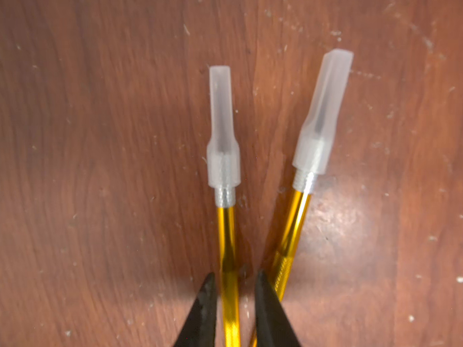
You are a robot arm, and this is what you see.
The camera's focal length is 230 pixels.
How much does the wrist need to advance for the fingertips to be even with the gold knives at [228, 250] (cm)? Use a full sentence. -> Measured along the approach axis, the fingertips are short of the gold knives at [228, 250] by 0.7 centimeters.
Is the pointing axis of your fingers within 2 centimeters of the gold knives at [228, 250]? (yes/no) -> yes
